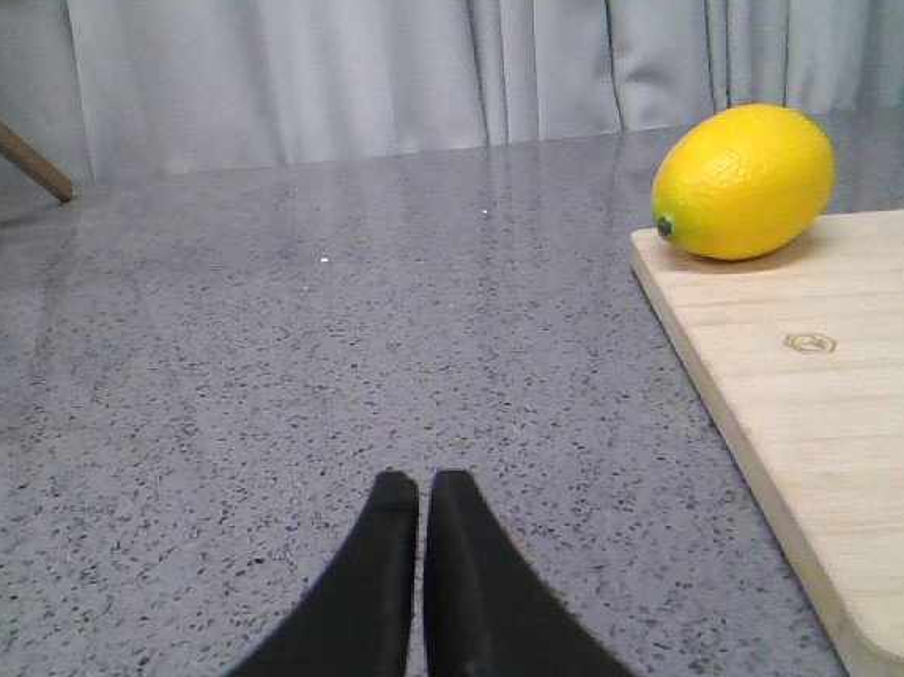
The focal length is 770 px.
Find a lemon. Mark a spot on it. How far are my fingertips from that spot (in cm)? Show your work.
Where the fingertips would meet: at (421, 526), depth ≈ 11.6 cm
Lemon: at (744, 183), depth ≈ 33.4 cm
Ahead = object depth − fingertip depth = 33.4 − 11.6 = 21.8 cm
Right of the fingertips ≈ 13.7 cm
Down from the fingertips ≈ -8.5 cm
Distance = √(ahead² + right² + down²) = √(21.8² + 13.7² + (-8.5)²) = 27.1 cm
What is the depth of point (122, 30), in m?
0.685
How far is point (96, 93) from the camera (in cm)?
71.2
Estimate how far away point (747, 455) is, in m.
0.245
